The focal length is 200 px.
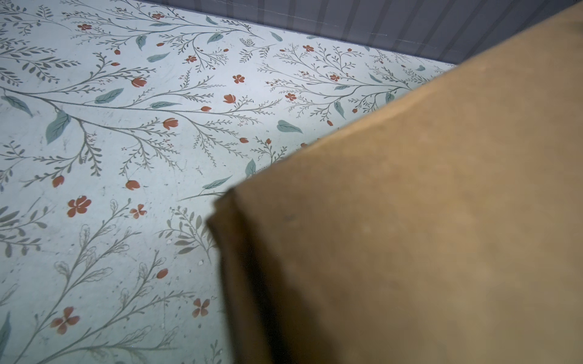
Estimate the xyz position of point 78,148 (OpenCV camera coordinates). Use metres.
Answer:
(-0.200, -0.030, 0.191)

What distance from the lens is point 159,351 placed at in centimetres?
13.5

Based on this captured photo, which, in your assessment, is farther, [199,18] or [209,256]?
[199,18]

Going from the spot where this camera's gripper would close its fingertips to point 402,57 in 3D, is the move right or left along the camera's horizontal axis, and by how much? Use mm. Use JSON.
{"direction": "right", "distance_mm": 214}

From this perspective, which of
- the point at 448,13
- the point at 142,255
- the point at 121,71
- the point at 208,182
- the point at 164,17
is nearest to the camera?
the point at 142,255

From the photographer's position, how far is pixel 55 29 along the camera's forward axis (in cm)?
26.0

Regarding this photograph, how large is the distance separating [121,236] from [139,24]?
11.77 inches

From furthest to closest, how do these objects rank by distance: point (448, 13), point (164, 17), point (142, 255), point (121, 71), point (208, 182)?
1. point (448, 13)
2. point (164, 17)
3. point (121, 71)
4. point (208, 182)
5. point (142, 255)

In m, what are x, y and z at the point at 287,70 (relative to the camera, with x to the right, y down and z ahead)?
(-0.007, -0.156, 0.306)

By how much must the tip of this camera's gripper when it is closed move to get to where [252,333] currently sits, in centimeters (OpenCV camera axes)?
(-2.6, 4.7, 4.7)

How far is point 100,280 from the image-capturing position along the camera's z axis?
0.147m

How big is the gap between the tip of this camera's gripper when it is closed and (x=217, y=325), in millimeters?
87

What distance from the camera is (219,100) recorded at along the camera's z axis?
253 millimetres

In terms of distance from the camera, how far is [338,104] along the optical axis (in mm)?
291

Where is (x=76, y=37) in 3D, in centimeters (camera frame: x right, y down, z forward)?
(-27.4, -17.2, 26.0)

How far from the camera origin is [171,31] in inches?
11.88

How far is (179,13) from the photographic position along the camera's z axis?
327mm

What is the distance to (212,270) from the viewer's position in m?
0.163

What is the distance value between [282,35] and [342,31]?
13.8cm

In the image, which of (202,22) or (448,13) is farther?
(448,13)

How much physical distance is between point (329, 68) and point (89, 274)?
1.185 feet

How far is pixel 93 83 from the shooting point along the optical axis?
9.05 inches

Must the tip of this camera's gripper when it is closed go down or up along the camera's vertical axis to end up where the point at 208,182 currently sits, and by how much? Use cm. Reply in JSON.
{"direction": "up", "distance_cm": 5.1}

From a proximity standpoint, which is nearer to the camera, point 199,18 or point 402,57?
point 199,18

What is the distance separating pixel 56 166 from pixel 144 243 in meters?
0.108

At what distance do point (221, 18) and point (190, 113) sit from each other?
0.210m

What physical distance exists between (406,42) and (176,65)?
44.2 cm
